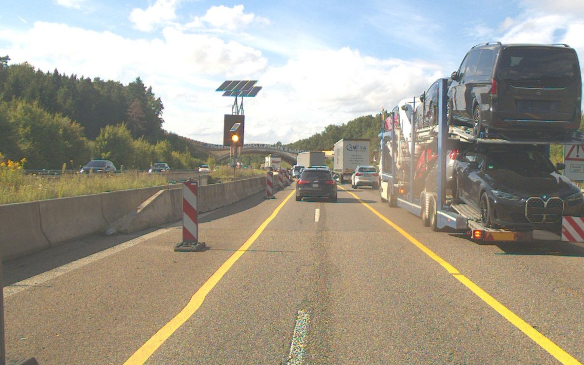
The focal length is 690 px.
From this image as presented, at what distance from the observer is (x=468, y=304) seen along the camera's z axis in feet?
25.5

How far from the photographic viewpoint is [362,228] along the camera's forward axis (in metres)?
17.3

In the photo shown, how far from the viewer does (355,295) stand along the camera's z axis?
8.22m

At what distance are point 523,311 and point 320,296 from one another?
7.58 feet

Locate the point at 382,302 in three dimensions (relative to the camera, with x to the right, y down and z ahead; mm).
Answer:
(1030, 1300, 7849)

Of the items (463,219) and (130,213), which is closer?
(463,219)

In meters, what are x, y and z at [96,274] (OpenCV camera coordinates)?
(-2.70, 1.22, 9.89)

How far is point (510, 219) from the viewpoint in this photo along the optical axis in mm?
12236

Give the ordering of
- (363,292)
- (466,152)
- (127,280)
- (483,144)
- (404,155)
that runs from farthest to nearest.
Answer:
1. (404,155)
2. (466,152)
3. (483,144)
4. (127,280)
5. (363,292)

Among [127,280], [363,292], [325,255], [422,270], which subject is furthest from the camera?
[325,255]

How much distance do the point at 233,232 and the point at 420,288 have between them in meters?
7.81

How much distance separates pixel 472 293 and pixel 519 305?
0.81 m

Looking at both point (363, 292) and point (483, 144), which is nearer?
point (363, 292)

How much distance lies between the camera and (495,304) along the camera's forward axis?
307 inches

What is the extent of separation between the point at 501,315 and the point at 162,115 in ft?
25.2

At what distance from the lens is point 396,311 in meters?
7.43

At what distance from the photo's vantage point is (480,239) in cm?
1248

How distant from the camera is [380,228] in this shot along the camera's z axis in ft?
56.6

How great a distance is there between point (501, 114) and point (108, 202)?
367 inches

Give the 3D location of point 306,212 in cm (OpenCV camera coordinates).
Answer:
(48, 95, 2342)

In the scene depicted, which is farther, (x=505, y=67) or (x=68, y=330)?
(x=505, y=67)

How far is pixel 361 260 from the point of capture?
11471 mm

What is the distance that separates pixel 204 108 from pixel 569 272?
6834 mm
